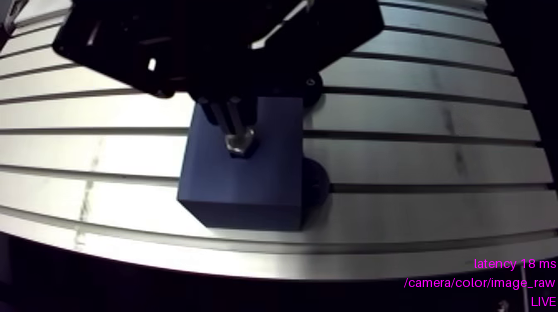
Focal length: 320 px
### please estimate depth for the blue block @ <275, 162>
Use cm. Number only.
19.0

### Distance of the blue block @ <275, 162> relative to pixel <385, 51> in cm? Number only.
21.3

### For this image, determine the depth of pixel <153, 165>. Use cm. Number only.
26.6

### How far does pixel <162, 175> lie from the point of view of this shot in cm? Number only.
26.2

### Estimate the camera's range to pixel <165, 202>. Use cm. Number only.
25.0

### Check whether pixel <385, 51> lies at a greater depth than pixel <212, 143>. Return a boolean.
True

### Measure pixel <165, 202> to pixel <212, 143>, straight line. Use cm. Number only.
9.1

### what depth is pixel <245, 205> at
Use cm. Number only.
18.2

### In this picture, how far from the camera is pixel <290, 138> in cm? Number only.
19.7

